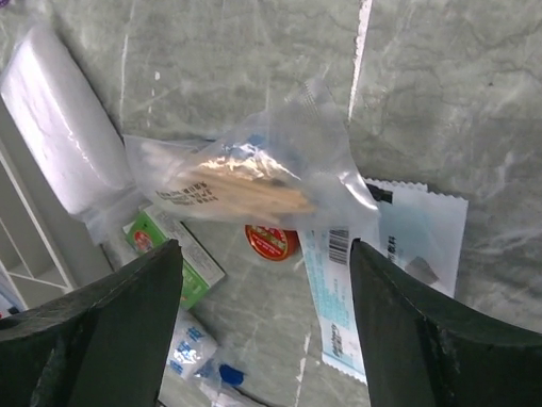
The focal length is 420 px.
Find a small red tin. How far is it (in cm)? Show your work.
Position in the image: (273, 242)
Edge pixels: (248, 240), (298, 248)
Span in the image = sqrt((298 - 248)^2 + (248 - 240)^2) = 51 px
Actual span ≈ 2.5 cm
Distance = focal length * actual span / span in the image = 420 * 2.5 / 51 = 20.6 cm
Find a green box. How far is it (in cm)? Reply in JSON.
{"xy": [193, 286], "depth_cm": 23.2}
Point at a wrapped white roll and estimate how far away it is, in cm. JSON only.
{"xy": [53, 129], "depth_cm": 22.9}
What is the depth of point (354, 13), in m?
0.132
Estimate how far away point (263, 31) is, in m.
0.154
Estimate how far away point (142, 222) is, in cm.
23.4
